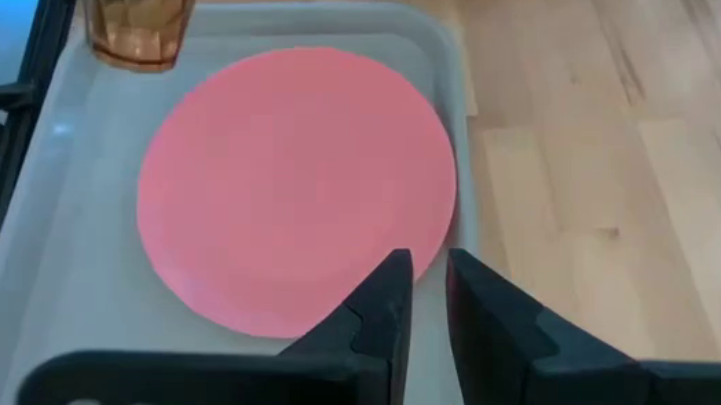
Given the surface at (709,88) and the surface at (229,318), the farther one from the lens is the surface at (709,88).
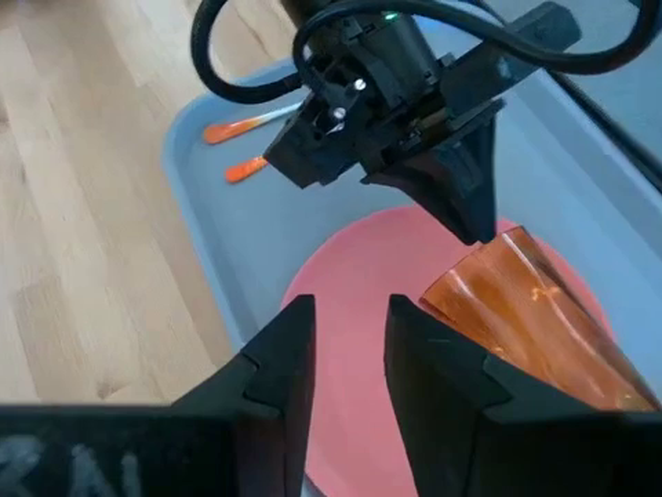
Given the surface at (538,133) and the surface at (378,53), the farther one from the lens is the surface at (538,133).
